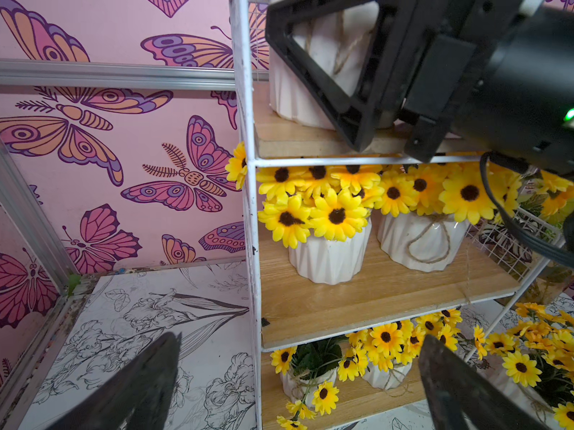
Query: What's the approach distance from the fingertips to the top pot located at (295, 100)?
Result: 0.094 m
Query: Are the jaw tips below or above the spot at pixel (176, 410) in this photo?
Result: above
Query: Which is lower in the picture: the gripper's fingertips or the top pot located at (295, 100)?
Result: the gripper's fingertips
